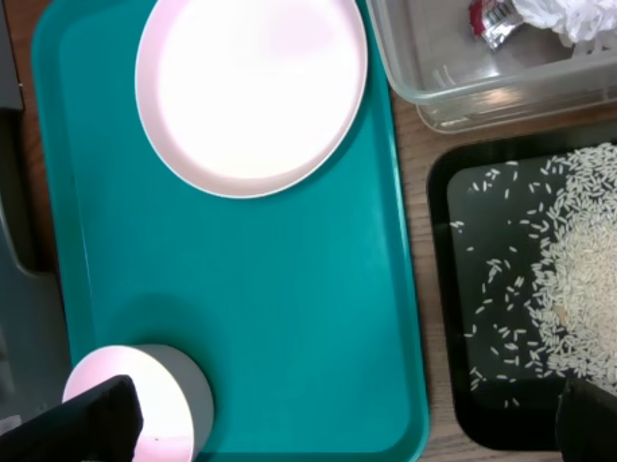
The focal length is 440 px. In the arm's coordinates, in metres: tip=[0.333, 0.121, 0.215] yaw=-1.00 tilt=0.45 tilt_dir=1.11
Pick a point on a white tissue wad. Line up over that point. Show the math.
White tissue wad: at (597, 24)
Going straight down, the gripper lands at: (423, 277)
Gap right in the image ≈ 0.091 m
Gap up in the image ≈ 0.140 m
Image right, in the arm's axes = (cos(yaw), sin(yaw)) = (cos(-1.00), sin(-1.00)) = (0.540, -0.841)
Image up, in the arm's axes = (-sin(yaw), cos(yaw)) = (0.841, 0.540)
Move = gap right * image right + gap up * image up = 0.091 * (0.540, -0.841) + 0.140 * (0.841, 0.540) = (0.167, -0.001) m
Goal = tip + move = (0.333, 0.121) + (0.167, -0.001) = (0.500, 0.120) m
Distance to move = sqrt(0.167^2 + (-0.001)^2) = 0.167 m
Lined up before moving (within 0.02 m)? 0.167 >= 0.02, so no
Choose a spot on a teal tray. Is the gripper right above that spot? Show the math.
Teal tray: at (262, 282)
Going straight down, the gripper lands at: (423, 277)
Gap right in the image ≈ -0.126 m
Gap up in the image ≈ -0.009 m
Image right, in the arm's axes = (cos(yaw), sin(yaw)) = (cos(-1.00), sin(-1.00)) = (0.540, -0.841)
Image up, in the arm's axes = (-sin(yaw), cos(yaw)) = (0.841, 0.540)
Move = gap right * image right + gap up * image up = -0.126 * (0.540, -0.841) + (-0.009) * (0.841, 0.540) = (-0.076, 0.101) m
Goal = tip + move = (0.333, 0.121) + (-0.076, 0.101) = (0.257, 0.222) m
Distance to move = sqrt((-0.076)^2 + 0.101^2) = 0.126 m
Lined up (within 0.02 m)? 0.126 >= 0.02, so no
